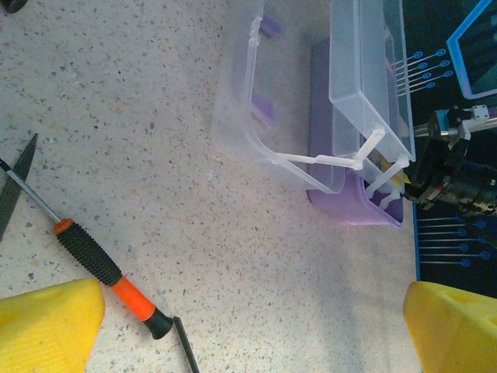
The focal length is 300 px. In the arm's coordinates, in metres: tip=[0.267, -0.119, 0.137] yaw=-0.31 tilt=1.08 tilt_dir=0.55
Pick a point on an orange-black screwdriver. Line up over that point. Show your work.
Orange-black screwdriver: pixel (105, 272)
Going straight down, the gripper lands at: (83, 280)
Gap right in the image ≈ 0.007 m
Gap up in the image ≈ 0.004 m
Image right, in the arm's axes = (cos(yaw), sin(yaw)) = (cos(-0.31), sin(-0.31)) = (0.952, -0.305)
Image up, in the arm's axes = (-sin(yaw), cos(yaw)) = (0.305, 0.952)
Move = gap right × image right + gap up × image up = 0.007 × (0.952, -0.305) + 0.004 × (0.305, 0.952) = (0.008, 0.002) m
New position = tip + move = (0.267, -0.119) + (0.008, 0.002) = (0.275, -0.117) m
Length of the move = √(0.008² + 0.002²) = 0.008 m
Lined up already (within 0.02 m)? 0.008 < 0.02, so yes
